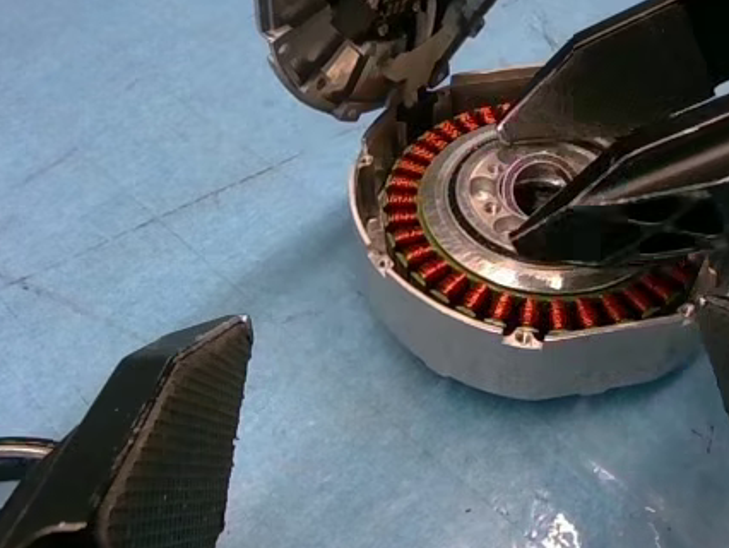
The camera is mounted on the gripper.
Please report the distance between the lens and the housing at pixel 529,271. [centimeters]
14.1 cm.

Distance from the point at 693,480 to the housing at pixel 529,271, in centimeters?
5.5 cm.

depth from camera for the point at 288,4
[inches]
5.0 in.

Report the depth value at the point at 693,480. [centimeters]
13.8 cm.

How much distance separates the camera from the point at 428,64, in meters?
0.167 m.

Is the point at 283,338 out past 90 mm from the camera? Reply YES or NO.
YES.

